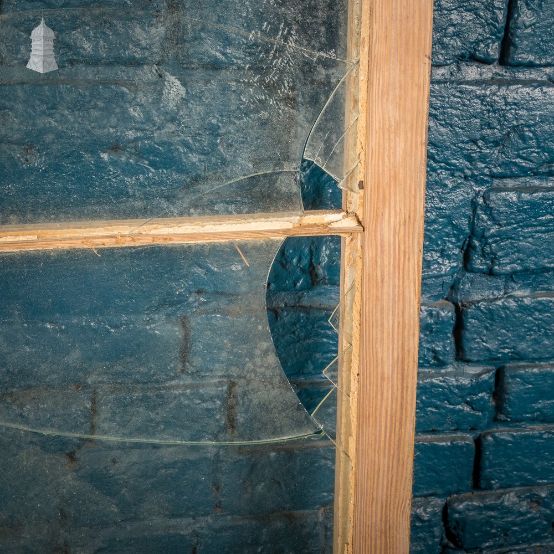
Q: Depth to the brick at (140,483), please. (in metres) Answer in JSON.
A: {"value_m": 1.24}
